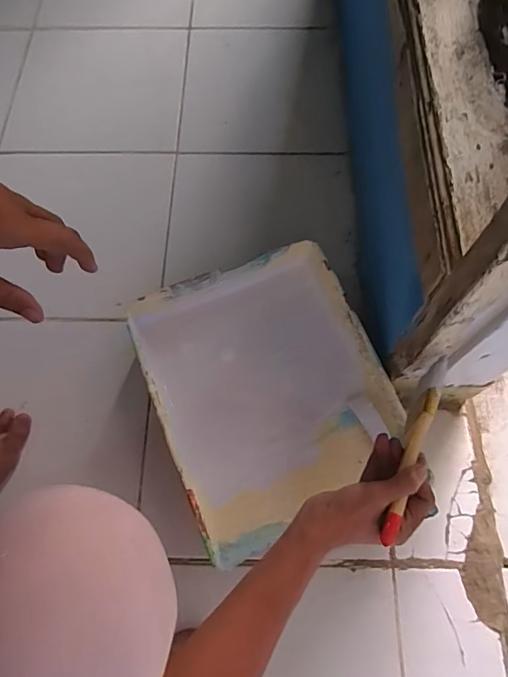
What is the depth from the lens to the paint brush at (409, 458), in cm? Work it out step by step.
Edges: (440, 357), (387, 546)
Actual size parallel to the image plane ~ 18.3 cm
Apparent size = sqrt((440 - 387)**2 + (546 - 357)**2) = 196 px
Focal length ~ 460 px
Distance from the camera = focal length * actual size / apparent size = 460 * 18.3 / 196 = 42.9 cm
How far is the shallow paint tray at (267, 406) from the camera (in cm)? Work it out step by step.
Edges: (167, 287), (265, 551)
Actual size parallel to the image plane ~ 37.0 cm
Apparent size = sqrt((265 - 167)**2 + (551 - 287)**2) = 282 px
Distance from the camera = focal length * actual size / apparent size = 460 * 37.0 / 282 = 60.4 cm
